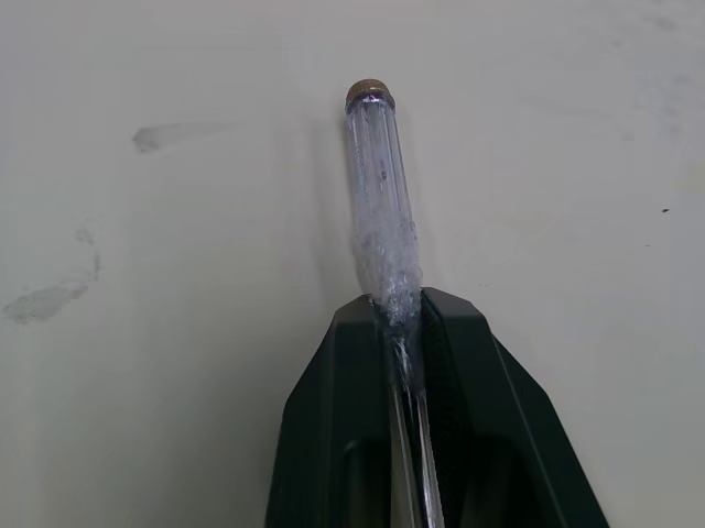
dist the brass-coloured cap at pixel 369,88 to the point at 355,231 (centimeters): 3.8
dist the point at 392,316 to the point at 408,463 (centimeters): 2.7
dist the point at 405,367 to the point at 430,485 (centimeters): 2.1
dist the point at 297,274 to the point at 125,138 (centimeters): 7.5
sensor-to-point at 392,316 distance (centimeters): 8.5
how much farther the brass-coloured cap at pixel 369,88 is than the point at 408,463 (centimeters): 3.6
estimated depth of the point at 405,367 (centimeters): 8.2
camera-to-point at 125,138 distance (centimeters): 13.4
